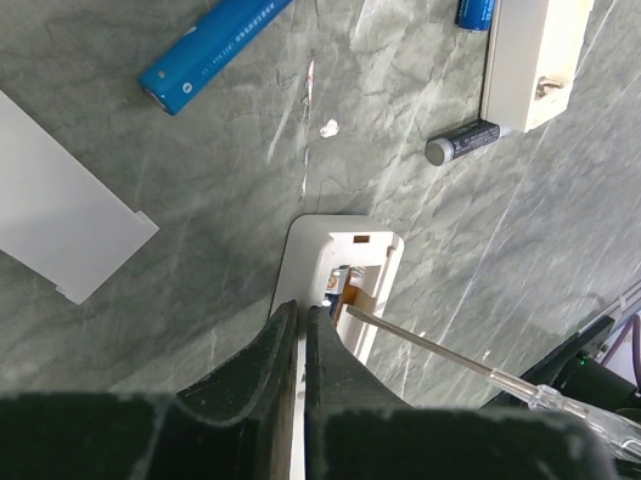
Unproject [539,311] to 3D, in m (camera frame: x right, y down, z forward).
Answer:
(0.169, 0.056, 0.364)

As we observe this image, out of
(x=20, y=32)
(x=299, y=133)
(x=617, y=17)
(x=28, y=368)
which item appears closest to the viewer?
(x=20, y=32)

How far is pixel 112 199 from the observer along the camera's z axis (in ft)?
0.357

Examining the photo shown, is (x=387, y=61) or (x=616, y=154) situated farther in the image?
(x=616, y=154)

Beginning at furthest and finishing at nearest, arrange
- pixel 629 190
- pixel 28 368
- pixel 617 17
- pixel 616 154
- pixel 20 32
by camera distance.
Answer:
1. pixel 629 190
2. pixel 616 154
3. pixel 617 17
4. pixel 28 368
5. pixel 20 32

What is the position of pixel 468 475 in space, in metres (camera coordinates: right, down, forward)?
(0.010, 0.015, 0.030)

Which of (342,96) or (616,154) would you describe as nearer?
(342,96)

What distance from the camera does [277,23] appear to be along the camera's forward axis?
0.119 m

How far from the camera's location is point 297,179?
5.74 inches

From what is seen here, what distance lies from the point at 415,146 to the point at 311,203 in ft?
0.159

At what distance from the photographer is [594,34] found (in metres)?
0.224

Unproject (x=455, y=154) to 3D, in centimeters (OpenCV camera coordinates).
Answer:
(5.0, -3.1, 17.7)

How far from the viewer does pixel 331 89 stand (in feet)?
0.456

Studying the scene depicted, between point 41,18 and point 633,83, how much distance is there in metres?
0.308

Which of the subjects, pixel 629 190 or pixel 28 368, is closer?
pixel 28 368

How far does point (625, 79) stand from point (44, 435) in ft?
1.062

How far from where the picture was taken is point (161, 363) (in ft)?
0.471

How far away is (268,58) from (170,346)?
0.286 ft

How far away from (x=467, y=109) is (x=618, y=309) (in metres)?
0.488

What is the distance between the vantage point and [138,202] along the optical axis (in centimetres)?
11.6

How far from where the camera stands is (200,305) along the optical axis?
0.469 ft

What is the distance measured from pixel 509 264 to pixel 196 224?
213 millimetres

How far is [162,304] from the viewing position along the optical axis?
134 mm
